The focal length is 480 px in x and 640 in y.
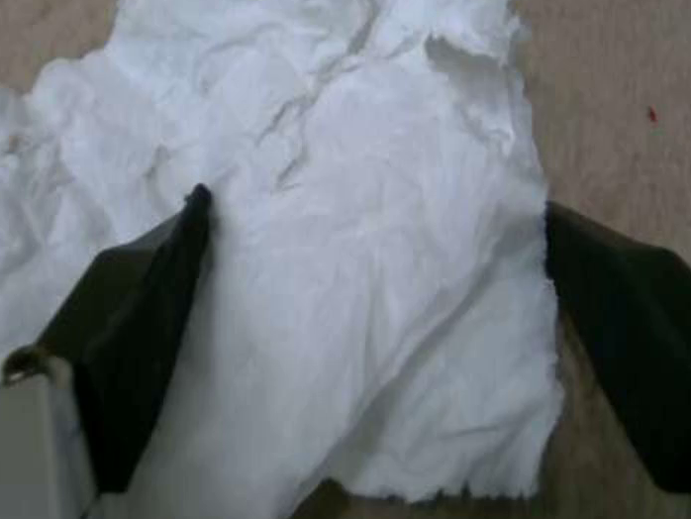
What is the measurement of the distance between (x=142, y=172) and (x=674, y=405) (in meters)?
0.132

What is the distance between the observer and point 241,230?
0.133 meters

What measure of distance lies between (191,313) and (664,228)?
0.461 feet

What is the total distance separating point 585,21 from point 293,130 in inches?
4.33

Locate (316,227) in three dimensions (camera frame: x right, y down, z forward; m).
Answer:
(-0.008, -0.006, 0.130)

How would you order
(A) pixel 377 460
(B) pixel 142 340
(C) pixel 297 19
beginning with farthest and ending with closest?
1. (C) pixel 297 19
2. (A) pixel 377 460
3. (B) pixel 142 340

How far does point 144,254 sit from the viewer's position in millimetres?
105

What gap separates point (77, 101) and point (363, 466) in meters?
0.113

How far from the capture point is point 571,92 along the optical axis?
161 millimetres

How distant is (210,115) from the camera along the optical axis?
14.1 cm

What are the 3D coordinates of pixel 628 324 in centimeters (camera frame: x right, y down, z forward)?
(5.9, 1.0, 10.1)

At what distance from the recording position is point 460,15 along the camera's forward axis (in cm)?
14.7

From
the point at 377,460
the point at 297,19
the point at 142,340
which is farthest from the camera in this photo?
the point at 297,19

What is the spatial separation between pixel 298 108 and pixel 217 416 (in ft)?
0.223

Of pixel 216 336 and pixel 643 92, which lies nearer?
pixel 216 336

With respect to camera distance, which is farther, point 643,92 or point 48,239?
point 643,92

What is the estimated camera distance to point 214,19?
14.8 cm

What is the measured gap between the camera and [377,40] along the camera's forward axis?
0.149m

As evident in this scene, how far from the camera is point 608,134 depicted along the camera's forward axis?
157 millimetres

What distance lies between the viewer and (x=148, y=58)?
146mm

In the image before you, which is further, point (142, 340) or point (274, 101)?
point (274, 101)

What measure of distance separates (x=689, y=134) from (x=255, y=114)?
0.458 ft

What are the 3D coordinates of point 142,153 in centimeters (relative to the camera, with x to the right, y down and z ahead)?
(-5.8, -2.3, 13.8)
